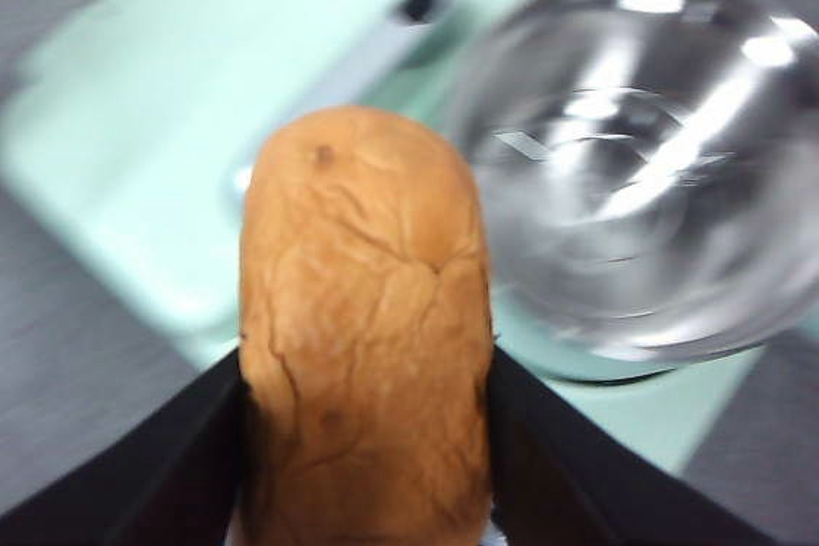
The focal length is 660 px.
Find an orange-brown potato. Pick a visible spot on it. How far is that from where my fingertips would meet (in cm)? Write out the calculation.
Where the fingertips would meet: pixel (367, 367), depth ≈ 12.3 cm
Orange-brown potato: pixel (368, 341), depth ≈ 10.4 cm
Forward = object depth - fingertip depth = 10.4 - 12.3 = -1.9 cm
Right of the fingertips ≈ 0.0 cm
Down from the fingertips ≈ -0.9 cm
Distance = √(forward² + right² + down²) = √((-1.9)² + 0.0² + (-0.9)²) = 2.1 cm
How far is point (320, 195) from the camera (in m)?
0.113
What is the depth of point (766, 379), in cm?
34.6
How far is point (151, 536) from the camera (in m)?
0.077
